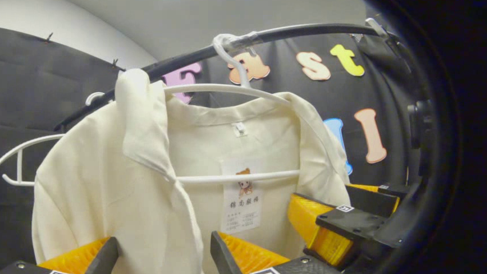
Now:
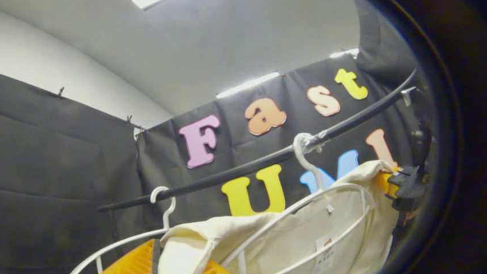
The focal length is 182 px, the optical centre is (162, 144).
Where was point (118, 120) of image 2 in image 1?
[104, 63]
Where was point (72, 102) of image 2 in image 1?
[59, 45]
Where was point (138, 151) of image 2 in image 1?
hidden
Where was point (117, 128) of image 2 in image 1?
[101, 69]
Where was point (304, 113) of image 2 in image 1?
[290, 72]
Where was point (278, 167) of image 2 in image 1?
hidden
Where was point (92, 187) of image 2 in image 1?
hidden
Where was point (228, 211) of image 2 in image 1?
hidden
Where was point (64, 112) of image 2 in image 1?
[51, 54]
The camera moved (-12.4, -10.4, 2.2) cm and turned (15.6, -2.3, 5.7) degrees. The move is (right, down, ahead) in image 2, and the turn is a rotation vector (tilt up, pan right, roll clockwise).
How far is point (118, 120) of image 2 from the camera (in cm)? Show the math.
In image 1: (104, 63)
Lens distortion: too large to triangulate
Depth by eye ≈ 151.1 cm
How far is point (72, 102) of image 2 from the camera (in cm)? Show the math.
In image 1: (59, 45)
Lens distortion: too large to triangulate
Depth by eye ≈ 117.2 cm
